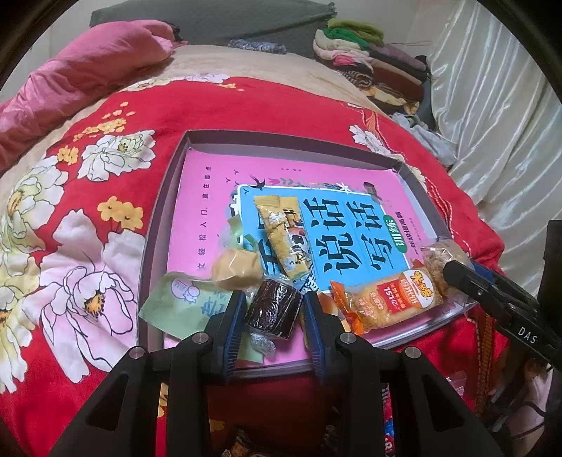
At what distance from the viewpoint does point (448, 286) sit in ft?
0.46

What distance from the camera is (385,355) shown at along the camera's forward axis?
68 millimetres

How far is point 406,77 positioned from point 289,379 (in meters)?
1.98

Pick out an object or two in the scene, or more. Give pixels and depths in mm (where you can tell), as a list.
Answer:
- white curtain [509, 123]
- grey metal tray [158, 218]: 143 mm
- green packet [176, 302]: 115 mm
- yellow stick packet [285, 239]
- dark brown wrapped roll [274, 311]: 112 mm
- tan wrapped sweet [235, 271]: 128 mm

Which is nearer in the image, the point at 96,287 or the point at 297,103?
the point at 96,287

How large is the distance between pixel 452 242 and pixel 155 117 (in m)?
0.41

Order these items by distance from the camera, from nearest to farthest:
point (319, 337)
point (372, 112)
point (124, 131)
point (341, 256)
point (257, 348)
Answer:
point (319, 337)
point (257, 348)
point (341, 256)
point (124, 131)
point (372, 112)

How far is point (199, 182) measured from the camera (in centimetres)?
19.6

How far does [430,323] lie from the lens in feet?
0.47

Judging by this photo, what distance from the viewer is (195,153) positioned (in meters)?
0.21

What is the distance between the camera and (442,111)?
109.7 centimetres

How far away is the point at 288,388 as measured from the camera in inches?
4.23

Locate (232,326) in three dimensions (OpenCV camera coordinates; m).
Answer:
(-0.019, 0.037, 0.087)

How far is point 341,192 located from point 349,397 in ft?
0.72

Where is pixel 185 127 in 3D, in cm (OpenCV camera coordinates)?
(-12.7, -15.8, 25.4)

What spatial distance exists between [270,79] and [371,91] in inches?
44.26

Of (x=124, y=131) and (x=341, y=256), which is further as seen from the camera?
(x=124, y=131)

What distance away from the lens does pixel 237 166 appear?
222 mm
